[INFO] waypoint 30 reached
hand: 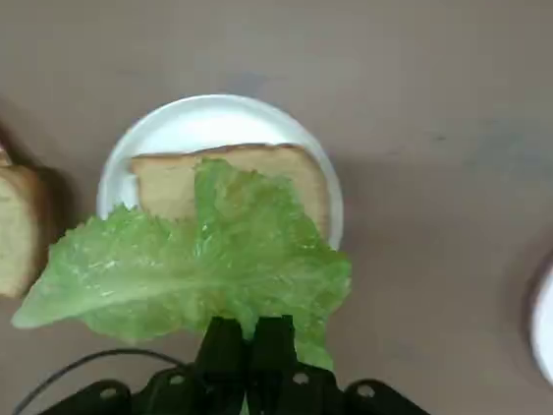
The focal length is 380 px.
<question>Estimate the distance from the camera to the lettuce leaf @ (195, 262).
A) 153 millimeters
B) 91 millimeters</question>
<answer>A)</answer>
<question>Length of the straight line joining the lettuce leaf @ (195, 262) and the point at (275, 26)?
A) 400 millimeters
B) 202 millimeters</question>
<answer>B)</answer>
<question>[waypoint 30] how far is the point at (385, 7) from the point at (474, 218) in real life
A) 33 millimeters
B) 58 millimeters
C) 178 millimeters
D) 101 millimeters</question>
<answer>C)</answer>
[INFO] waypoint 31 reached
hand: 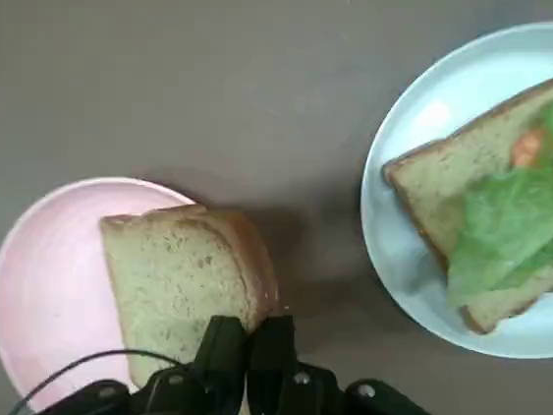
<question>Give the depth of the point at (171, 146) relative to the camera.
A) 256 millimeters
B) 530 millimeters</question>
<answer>A)</answer>
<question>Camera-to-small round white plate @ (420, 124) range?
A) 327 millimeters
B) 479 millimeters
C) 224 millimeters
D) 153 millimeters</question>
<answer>C)</answer>
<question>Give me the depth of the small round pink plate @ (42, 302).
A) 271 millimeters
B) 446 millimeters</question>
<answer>A)</answer>
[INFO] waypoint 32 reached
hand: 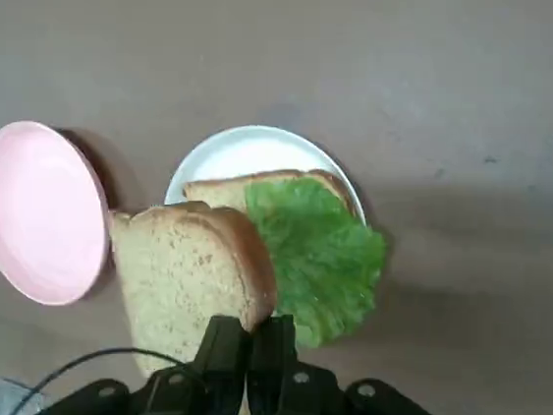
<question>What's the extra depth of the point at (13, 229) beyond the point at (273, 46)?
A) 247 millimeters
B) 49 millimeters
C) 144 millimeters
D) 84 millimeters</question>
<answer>C)</answer>
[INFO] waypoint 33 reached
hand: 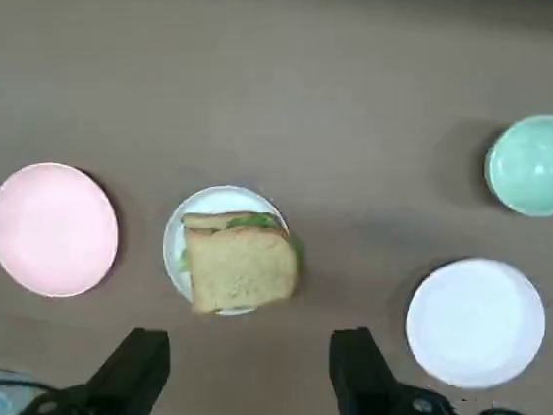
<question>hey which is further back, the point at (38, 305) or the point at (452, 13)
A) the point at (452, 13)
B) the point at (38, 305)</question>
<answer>B)</answer>
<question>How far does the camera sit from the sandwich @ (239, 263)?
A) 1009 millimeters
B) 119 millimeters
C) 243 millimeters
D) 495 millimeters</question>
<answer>D)</answer>
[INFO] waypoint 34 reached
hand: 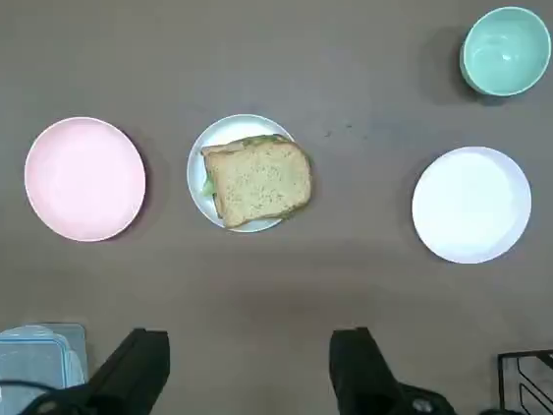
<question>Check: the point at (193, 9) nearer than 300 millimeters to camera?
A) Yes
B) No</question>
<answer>B)</answer>
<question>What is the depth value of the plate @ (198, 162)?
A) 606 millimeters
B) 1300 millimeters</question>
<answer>A)</answer>
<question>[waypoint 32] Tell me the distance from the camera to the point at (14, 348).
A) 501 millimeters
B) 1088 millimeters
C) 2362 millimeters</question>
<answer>A)</answer>
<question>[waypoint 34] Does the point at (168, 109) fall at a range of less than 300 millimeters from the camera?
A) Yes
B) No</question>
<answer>B)</answer>
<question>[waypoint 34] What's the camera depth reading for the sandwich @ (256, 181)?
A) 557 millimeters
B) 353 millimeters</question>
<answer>A)</answer>
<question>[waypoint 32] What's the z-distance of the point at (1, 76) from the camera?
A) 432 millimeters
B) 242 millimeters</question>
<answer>A)</answer>
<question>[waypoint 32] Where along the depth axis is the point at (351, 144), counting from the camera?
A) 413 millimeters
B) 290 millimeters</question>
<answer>B)</answer>
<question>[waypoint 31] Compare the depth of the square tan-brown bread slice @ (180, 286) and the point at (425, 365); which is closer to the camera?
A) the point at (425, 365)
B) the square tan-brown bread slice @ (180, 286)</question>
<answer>B)</answer>
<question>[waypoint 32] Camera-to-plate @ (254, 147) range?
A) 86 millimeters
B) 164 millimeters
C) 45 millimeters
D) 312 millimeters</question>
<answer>D)</answer>
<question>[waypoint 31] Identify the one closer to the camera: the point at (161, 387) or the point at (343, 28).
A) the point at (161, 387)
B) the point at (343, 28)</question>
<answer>A)</answer>
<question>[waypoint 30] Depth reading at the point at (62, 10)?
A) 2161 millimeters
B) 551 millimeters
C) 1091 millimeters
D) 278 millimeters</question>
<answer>D)</answer>
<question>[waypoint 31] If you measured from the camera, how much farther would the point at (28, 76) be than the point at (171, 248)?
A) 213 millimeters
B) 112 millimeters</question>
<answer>B)</answer>
